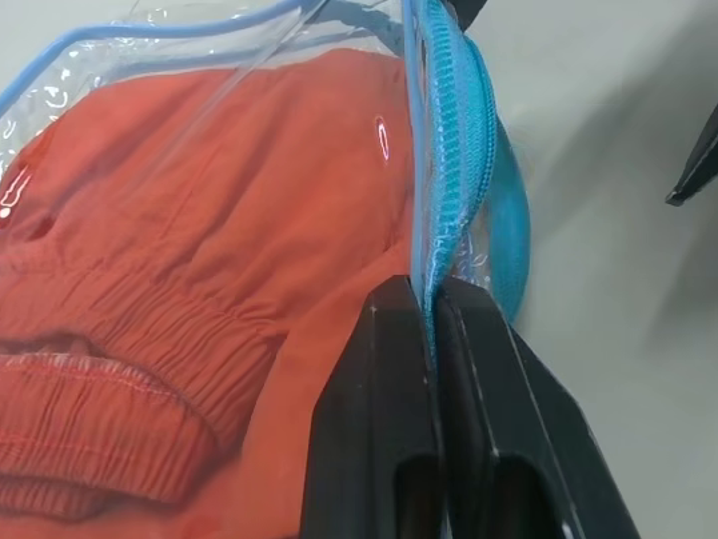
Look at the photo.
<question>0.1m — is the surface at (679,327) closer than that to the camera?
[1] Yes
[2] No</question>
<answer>[2]</answer>
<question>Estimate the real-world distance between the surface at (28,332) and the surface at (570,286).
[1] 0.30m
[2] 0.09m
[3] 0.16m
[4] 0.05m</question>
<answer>[3]</answer>
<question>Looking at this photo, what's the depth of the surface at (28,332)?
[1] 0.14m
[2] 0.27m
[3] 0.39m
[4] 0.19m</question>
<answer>[1]</answer>
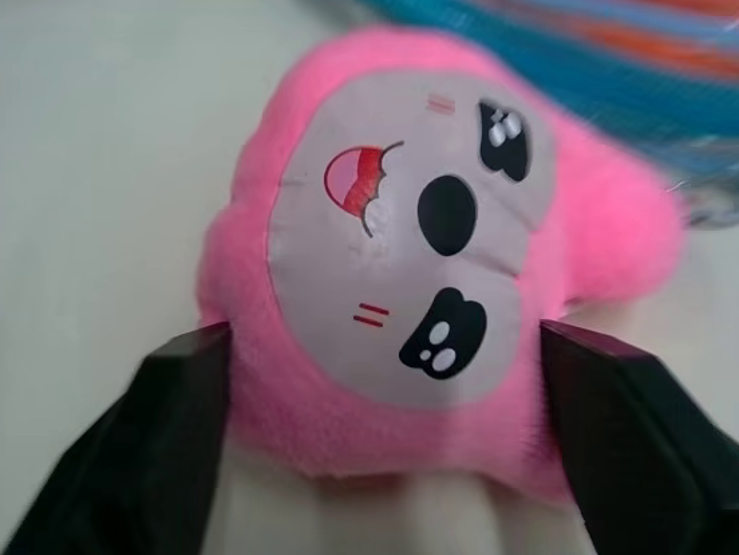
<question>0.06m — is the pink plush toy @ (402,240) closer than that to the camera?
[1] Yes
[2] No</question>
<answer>[2]</answer>
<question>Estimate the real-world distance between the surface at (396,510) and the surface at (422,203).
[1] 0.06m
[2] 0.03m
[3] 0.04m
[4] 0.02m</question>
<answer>[1]</answer>
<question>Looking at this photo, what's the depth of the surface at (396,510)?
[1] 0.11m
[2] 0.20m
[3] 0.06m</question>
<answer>[1]</answer>
